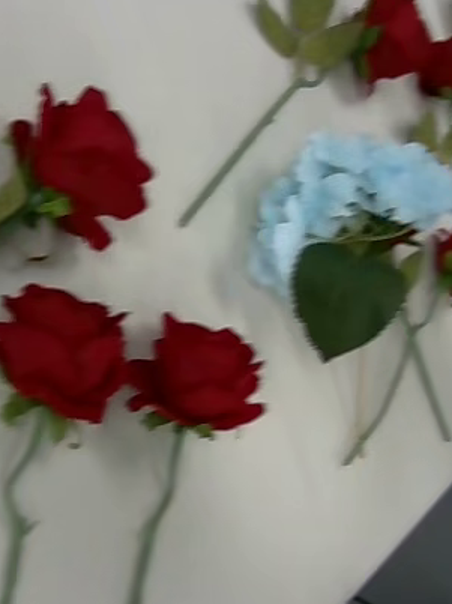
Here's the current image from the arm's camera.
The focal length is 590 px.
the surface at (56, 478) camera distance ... 37.2 cm
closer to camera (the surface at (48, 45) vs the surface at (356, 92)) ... the surface at (48, 45)
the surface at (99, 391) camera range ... 33.3 cm
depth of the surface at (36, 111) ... 39.1 cm
